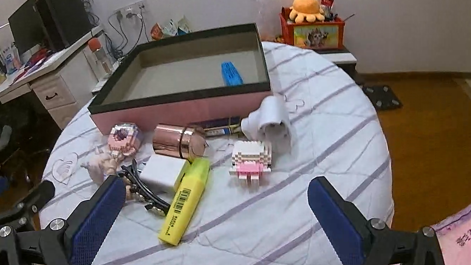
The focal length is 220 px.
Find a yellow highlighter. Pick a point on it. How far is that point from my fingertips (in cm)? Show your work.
Where the fingertips would meet: pixel (217, 177), depth ≈ 12.9 cm
Yellow highlighter: pixel (193, 184), depth ≈ 22.3 cm
Ahead = object depth - fingertip depth = 22.3 - 12.9 = 9.4 cm
Right of the fingertips ≈ -2.5 cm
Down from the fingertips ≈ 3.5 cm
Distance = sqrt(ahead^2 + right^2 + down^2) = sqrt(9.4^2 + (-2.5)^2 + 3.5^2) = 10.3 cm
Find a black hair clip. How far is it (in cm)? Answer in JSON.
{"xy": [140, 189], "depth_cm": 23.1}
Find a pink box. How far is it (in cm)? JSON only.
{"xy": [169, 80], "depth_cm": 42.1}
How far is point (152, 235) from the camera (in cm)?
19.5
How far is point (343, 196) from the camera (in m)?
0.181
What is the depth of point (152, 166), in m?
0.245
